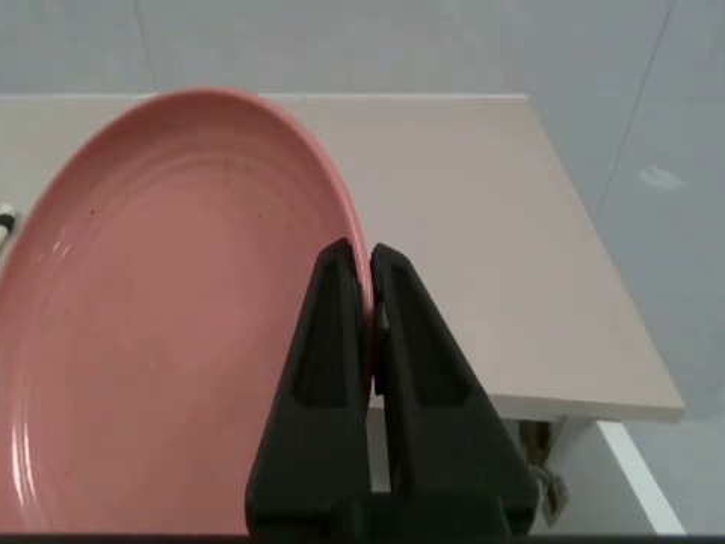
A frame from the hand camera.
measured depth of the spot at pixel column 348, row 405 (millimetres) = 76
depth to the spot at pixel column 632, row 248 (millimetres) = 958
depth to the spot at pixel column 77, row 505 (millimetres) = 151
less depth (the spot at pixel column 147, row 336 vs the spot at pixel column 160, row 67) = spot at pixel column 147, row 336
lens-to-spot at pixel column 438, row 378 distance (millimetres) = 84
